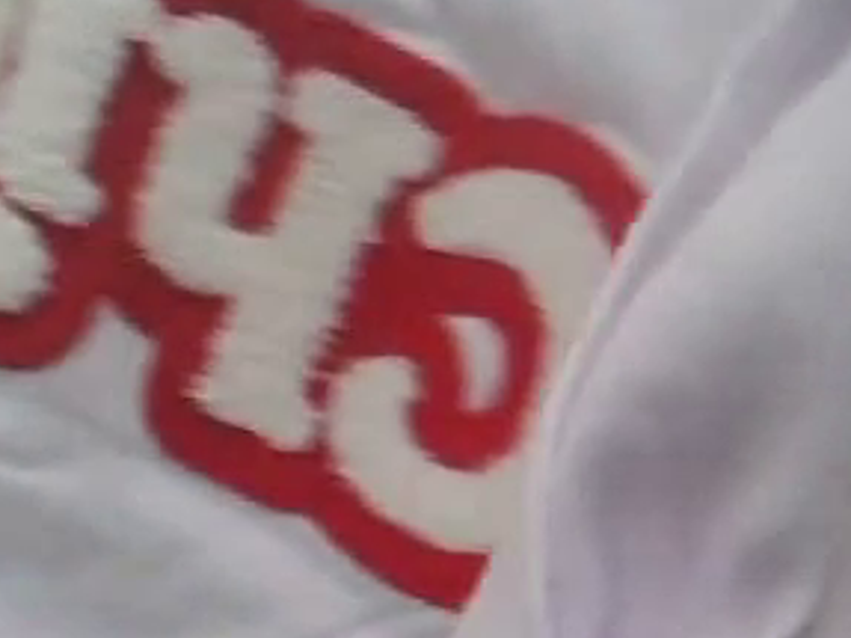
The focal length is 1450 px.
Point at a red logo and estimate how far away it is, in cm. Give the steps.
Location: (161, 60)
Edges: (160, 443), (373, 32)
Apparent size = √((373 − 160)² + (443 − 32)²) = 463 px
Physical size ≈ 8.2 cm
Depth = focal length × physical size ÷ apparent size = 1450 × 8.2 ÷ 463 = 25.7 cm
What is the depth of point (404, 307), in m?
0.246
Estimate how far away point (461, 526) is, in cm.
23.9
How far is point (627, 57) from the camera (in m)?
0.229
